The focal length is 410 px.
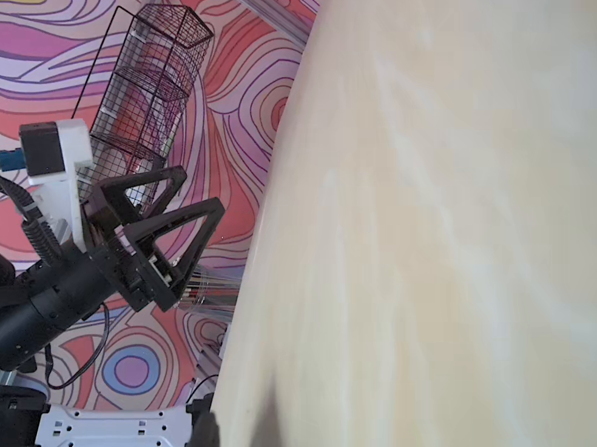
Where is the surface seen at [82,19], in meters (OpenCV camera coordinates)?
(-0.410, -0.360, 0.715)

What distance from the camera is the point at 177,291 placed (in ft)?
1.038

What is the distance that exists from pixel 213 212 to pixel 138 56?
0.587 meters

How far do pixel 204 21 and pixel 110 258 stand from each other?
726 millimetres

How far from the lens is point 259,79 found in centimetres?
97.0

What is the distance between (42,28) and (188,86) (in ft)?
0.928

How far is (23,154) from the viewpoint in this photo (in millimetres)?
270

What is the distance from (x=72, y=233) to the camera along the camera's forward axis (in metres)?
0.297

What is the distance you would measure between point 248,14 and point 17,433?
2.845 feet

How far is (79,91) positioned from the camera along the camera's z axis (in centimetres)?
72.3

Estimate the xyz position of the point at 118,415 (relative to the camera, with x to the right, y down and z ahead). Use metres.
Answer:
(-0.248, 0.243, 0.547)

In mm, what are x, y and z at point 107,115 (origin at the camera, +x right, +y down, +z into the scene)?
(-368, -194, 740)

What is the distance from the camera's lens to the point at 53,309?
304mm

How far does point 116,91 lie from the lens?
746mm

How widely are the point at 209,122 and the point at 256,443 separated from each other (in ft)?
2.897

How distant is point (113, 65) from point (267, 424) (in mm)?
823

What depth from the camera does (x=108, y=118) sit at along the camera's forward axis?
741 mm

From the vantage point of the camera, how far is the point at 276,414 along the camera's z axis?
0.085 m
